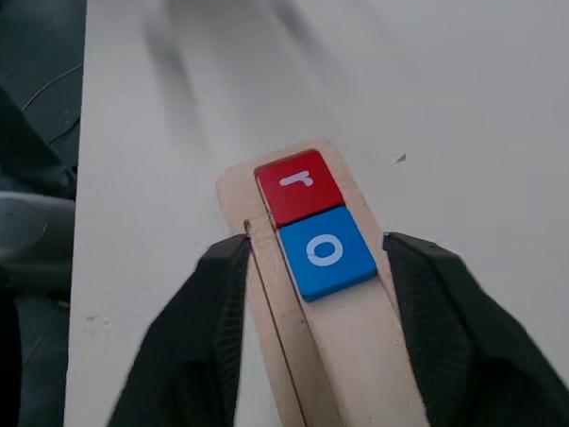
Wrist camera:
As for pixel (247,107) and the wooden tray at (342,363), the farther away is pixel (247,107).
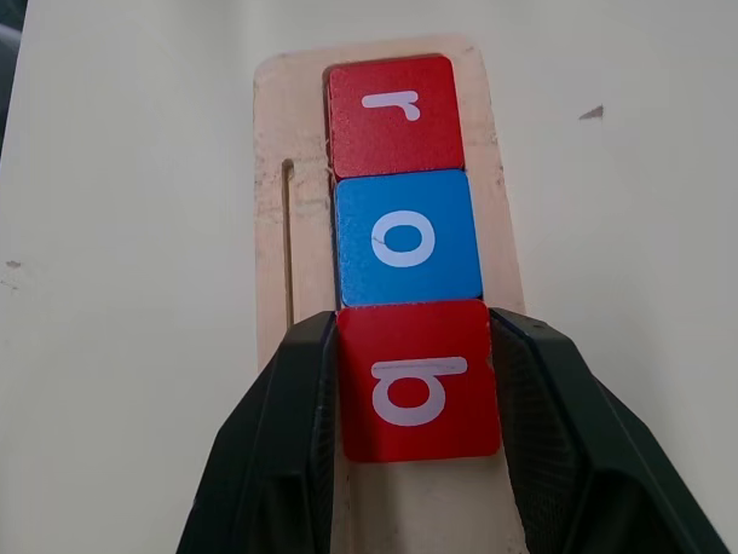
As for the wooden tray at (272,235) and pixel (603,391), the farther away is the wooden tray at (272,235).
